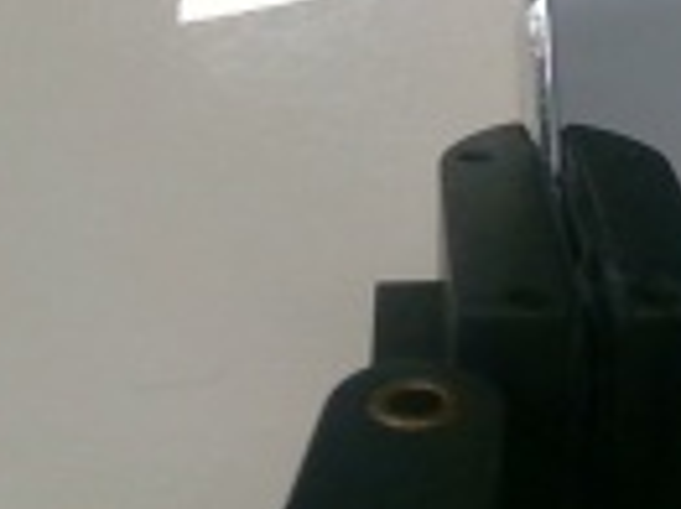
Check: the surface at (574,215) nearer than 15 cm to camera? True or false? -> true
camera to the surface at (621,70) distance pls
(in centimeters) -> 22.4 cm
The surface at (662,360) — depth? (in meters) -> 0.076 m
